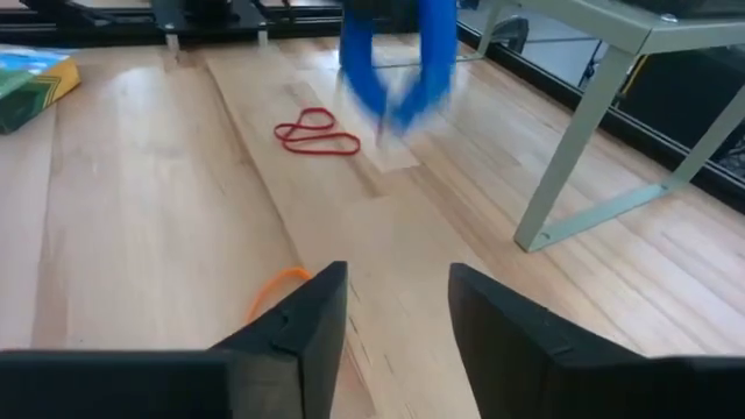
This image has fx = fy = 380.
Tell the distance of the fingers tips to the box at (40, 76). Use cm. 37.8 centimeters
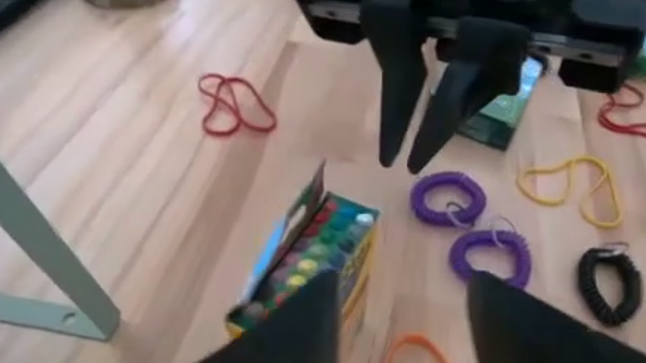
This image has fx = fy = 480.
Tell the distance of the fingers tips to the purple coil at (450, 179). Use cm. 25.0 centimeters
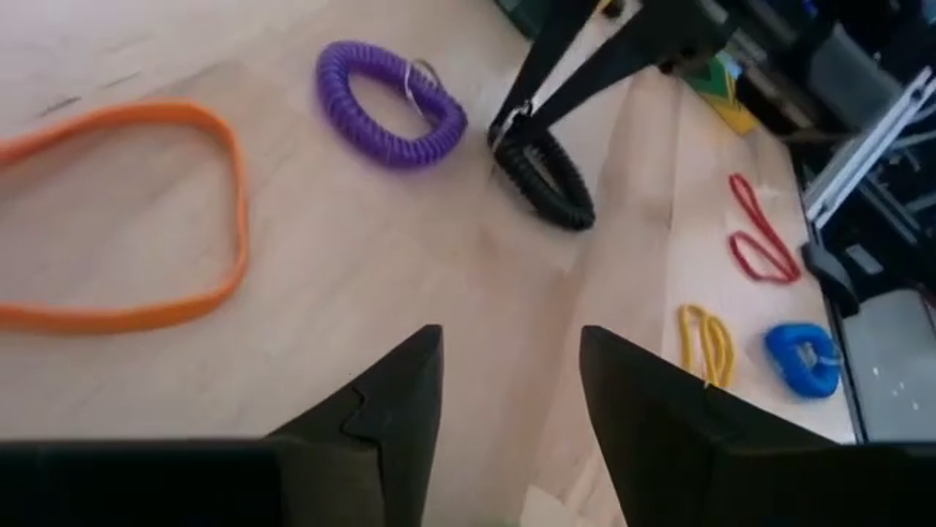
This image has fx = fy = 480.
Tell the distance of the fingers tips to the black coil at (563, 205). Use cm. 9.4 centimeters
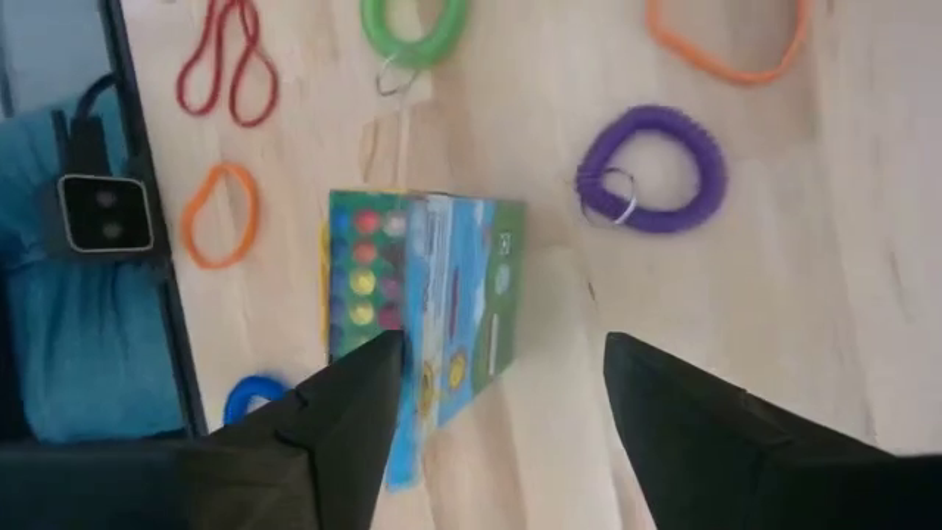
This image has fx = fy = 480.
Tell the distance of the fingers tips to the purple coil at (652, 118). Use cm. 11.9 centimeters
